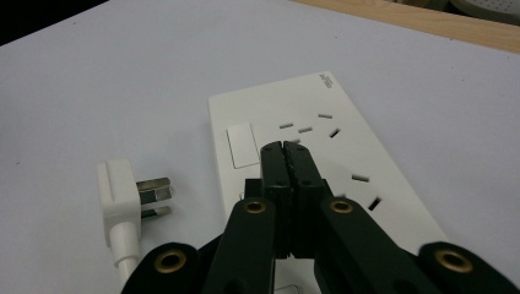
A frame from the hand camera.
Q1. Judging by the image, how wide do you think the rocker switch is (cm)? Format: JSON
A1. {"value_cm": 1.4}

